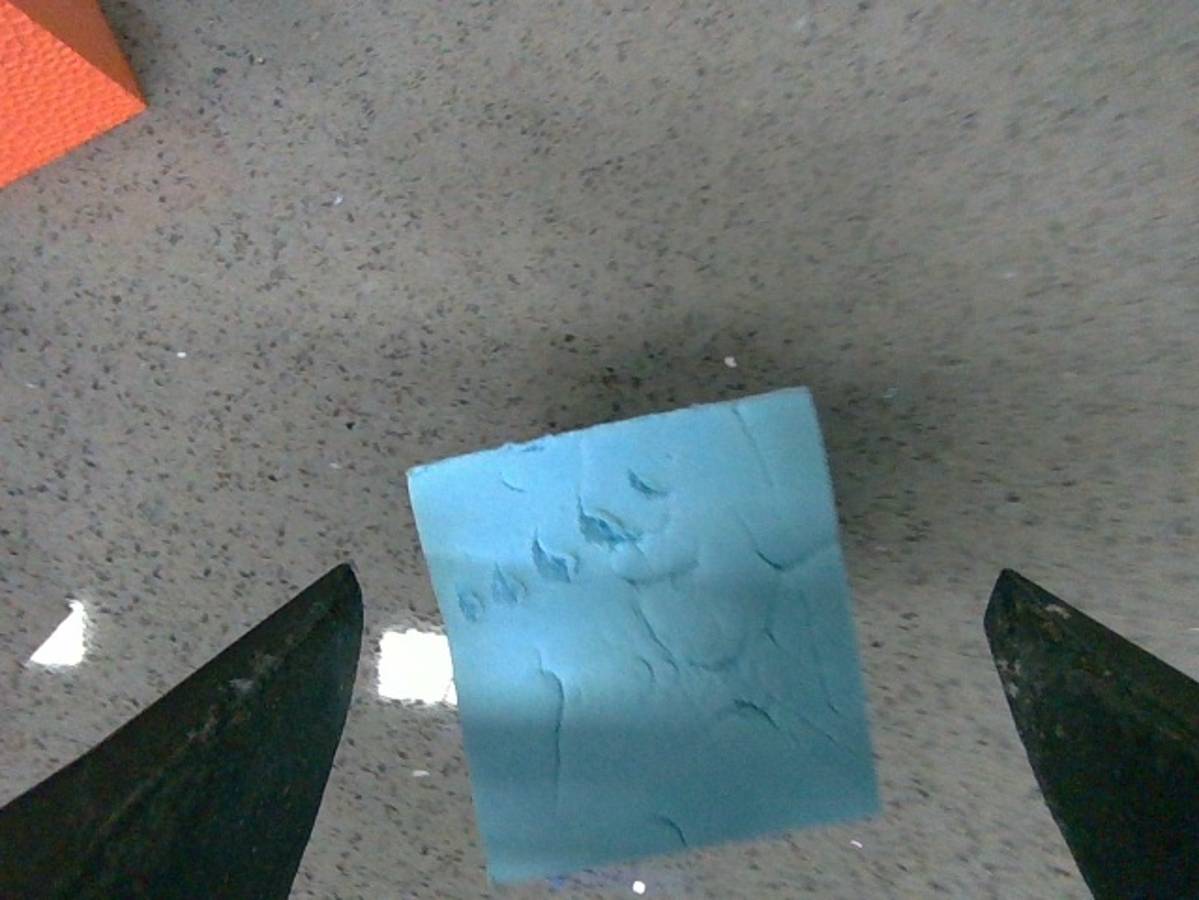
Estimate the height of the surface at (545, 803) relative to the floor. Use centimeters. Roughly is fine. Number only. 12
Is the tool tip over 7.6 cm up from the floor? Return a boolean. True.
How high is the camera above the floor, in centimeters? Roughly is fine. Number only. 22
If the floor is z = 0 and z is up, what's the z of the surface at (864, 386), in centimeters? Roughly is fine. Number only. 0
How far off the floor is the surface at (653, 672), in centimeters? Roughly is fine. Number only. 12
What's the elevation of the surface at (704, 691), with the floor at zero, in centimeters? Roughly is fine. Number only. 12
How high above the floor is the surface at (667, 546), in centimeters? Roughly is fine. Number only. 12
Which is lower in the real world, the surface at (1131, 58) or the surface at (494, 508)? surface at (1131, 58)
